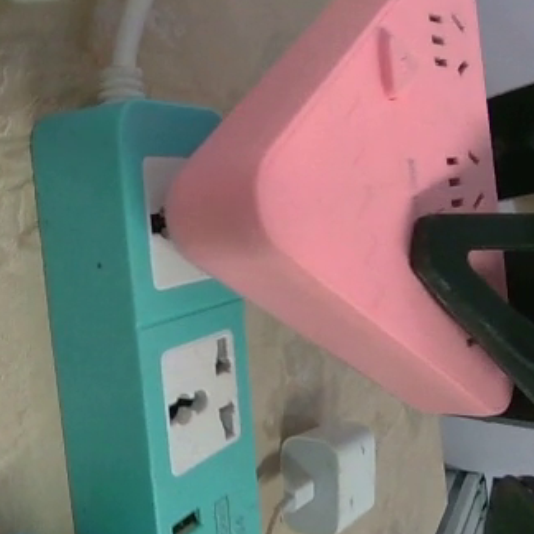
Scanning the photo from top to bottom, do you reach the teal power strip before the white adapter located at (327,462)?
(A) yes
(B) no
A
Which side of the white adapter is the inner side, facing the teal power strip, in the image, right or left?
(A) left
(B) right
A
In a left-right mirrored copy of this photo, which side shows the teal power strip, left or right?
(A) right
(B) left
A
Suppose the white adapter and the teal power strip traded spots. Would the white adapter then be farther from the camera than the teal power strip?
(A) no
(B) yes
A
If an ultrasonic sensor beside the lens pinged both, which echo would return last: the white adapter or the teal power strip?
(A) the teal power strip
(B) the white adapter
B
